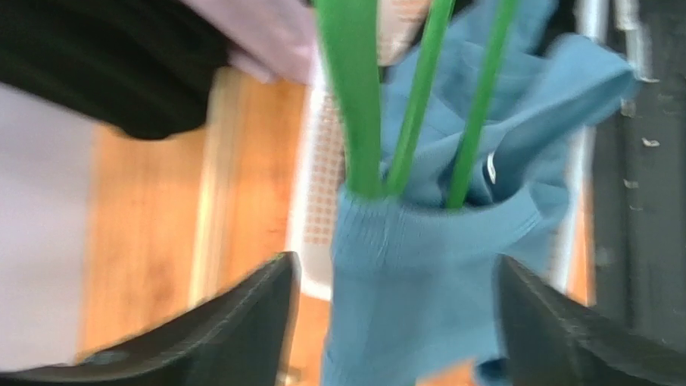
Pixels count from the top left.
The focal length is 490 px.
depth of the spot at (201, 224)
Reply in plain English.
In camera coordinates, the spot at (201, 224) has a depth of 25.4 inches.

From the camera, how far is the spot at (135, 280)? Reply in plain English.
Seen from the camera, the spot at (135, 280) lies at a depth of 28.7 inches.

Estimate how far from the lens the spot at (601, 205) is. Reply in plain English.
The z-distance from the camera to the spot at (601, 205) is 18.6 inches.

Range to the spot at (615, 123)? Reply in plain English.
Along the camera's viewing axis, the spot at (615, 123) is 18.6 inches out.

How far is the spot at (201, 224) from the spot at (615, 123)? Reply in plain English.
In the real scene, the spot at (201, 224) and the spot at (615, 123) are separated by 19.6 inches, point to point.

